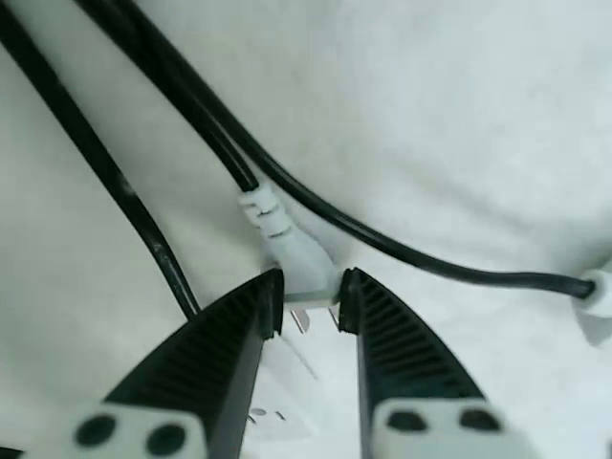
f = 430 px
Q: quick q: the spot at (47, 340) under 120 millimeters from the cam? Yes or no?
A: No
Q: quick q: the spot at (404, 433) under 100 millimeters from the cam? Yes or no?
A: Yes
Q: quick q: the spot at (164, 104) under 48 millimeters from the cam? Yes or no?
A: No
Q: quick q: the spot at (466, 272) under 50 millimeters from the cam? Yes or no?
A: No
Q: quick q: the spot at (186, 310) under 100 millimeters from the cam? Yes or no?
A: No
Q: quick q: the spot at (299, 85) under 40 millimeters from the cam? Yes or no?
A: No
